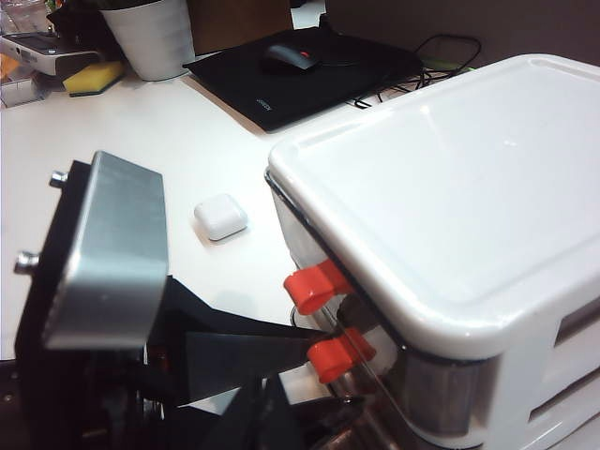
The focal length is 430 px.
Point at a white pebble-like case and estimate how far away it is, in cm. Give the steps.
Pixel: (222, 216)
Endpoints: (201, 228), (239, 205)
Size in the image = √((239 − 201)² + (228 − 205)²) = 44 px
Actual size ≈ 4.2 cm
Distance from the camera = focal length × actual size / size in the image = 430 × 4.2 / 44 = 41.0 cm
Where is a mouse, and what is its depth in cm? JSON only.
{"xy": [292, 58], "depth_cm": 68.6}
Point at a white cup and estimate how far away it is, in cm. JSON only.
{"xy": [151, 32], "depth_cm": 78.7}
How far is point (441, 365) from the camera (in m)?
0.112
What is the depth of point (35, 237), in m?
0.467
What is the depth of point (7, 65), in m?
0.924
